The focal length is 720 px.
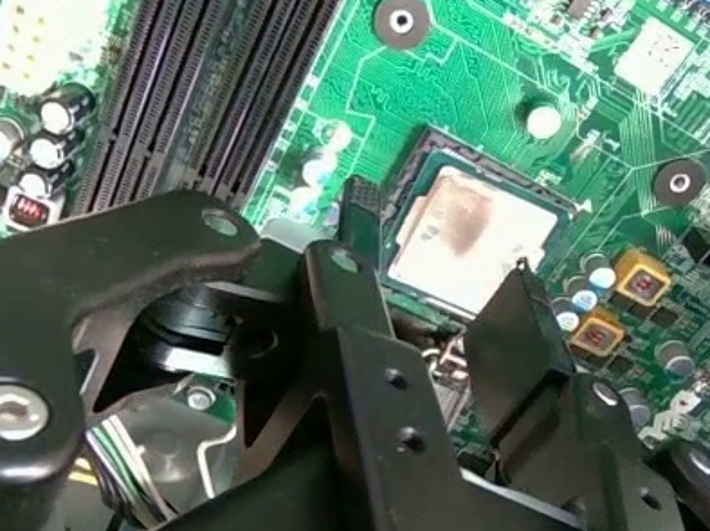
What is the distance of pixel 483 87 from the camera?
0.523 feet

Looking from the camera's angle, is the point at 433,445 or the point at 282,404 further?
the point at 282,404

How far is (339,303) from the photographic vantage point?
0.339 ft

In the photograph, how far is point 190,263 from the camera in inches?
3.86

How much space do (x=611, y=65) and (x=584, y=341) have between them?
0.225 feet

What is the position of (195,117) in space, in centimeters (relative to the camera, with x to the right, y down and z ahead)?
(-3.5, -3.3, 16.4)

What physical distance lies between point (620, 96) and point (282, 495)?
0.124 metres

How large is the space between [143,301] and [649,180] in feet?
0.410

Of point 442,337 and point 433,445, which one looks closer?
point 433,445

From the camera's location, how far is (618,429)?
111 mm

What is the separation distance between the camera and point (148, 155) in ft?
0.548

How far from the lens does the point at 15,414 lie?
6.5cm

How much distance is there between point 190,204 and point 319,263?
0.021 meters

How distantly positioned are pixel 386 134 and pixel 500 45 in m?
0.032

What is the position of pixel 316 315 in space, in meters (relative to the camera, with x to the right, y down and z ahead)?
(-0.005, 0.007, 0.101)

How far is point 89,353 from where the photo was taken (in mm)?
86

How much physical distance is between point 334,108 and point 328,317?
0.255 feet

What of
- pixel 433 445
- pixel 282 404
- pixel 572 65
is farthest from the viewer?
pixel 572 65

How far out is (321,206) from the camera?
0.581ft

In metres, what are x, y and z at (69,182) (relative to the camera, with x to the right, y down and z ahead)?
(-0.068, -0.020, 0.176)

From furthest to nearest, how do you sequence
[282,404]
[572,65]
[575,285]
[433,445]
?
[575,285]
[572,65]
[282,404]
[433,445]

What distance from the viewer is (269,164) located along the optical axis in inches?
6.79
